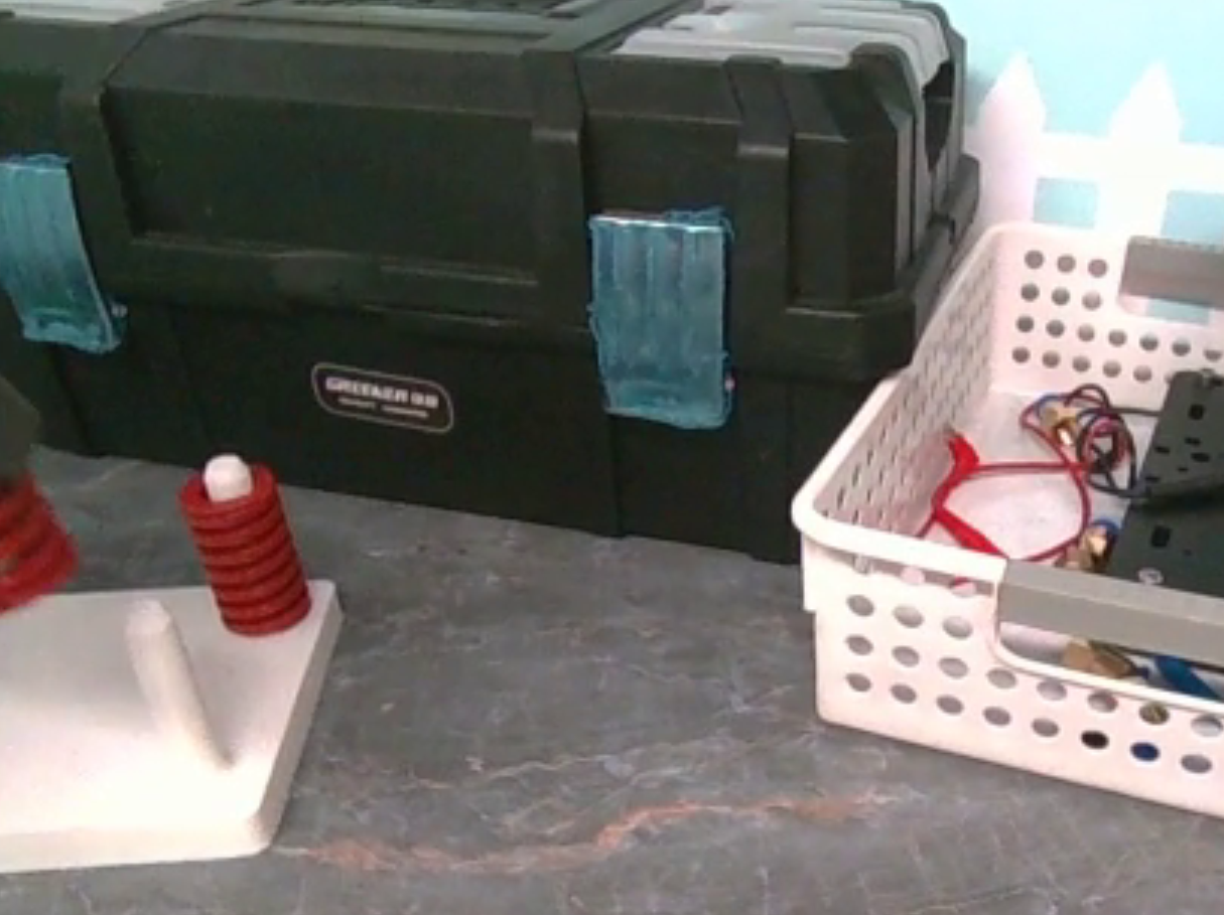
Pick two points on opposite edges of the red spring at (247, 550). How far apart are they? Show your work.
Actual span ≈ 2.8 cm
Endpoints: (203, 565), (292, 537)
Span in pixels = √((292 − 203)² + (565 − 537)²) = 93 px
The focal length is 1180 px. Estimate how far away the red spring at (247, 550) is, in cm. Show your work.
Distance = focal length × actual span ÷ span in pixels = 1180 × 2.8 ÷ 93 = 35.5 cm
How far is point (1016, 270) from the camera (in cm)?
54.3
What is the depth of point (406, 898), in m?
0.319
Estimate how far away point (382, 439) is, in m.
0.461
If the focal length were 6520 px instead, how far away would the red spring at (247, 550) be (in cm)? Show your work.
Distance = focal length × actual span ÷ span in pixels = 6520 × 2.8 ÷ 93 = 196.3 cm
